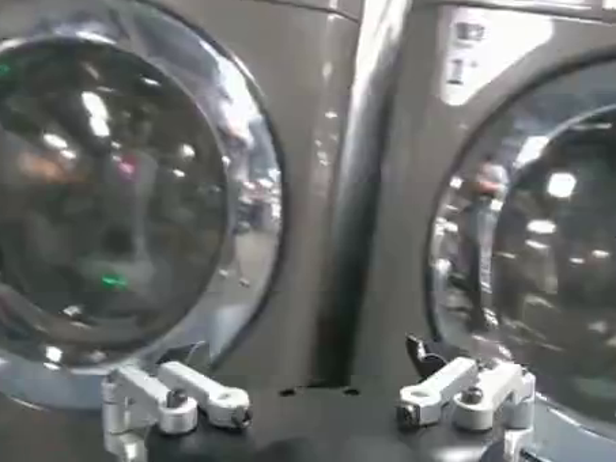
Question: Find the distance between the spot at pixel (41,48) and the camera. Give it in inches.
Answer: It's 23.1 inches away.

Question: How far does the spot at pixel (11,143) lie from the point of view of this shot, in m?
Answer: It's 0.640 meters away.

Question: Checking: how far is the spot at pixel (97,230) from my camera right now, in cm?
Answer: Around 64.8 centimeters.

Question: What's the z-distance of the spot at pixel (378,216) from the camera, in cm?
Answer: Looks like 61.7 centimeters.

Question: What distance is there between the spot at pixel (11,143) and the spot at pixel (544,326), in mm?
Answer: About 770 millimeters apart.

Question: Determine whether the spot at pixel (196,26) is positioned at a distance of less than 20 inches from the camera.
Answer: No.

